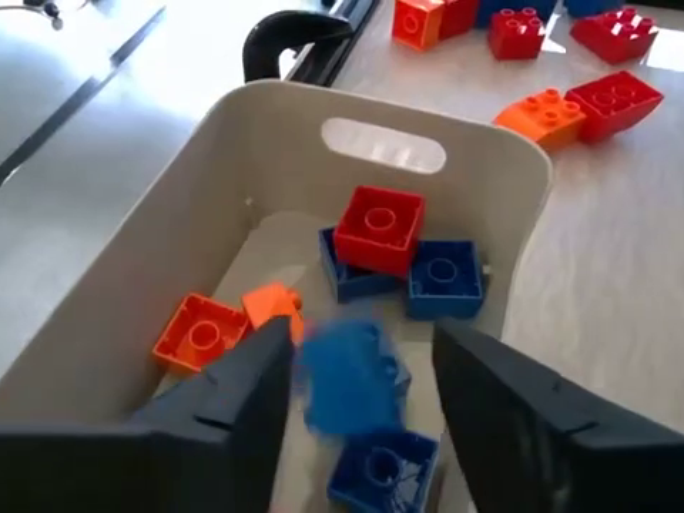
- How far away does the blue block at (345, 374) sit from the point where this was shot in centimetres? No need to be exact. Write numbers in words.
- Nineteen centimetres.
- Which is closer to where the photo was taken from, the white bin at (133, 271) or the spot at (593, 277)?
- The white bin at (133, 271).
- whats closer to the camera the blocks at (379, 227) or the spot at (560, 385)
- The spot at (560, 385).
- What depth does the camera see the spot at (476, 292) at in centimetres? No need to be exact. Write numbers in words.
- Twenty-one centimetres.
- What distance separates the spot at (81, 378) from the camera in centimetres? No need to be exact. Write numbers in words.
- Fifteen centimetres.
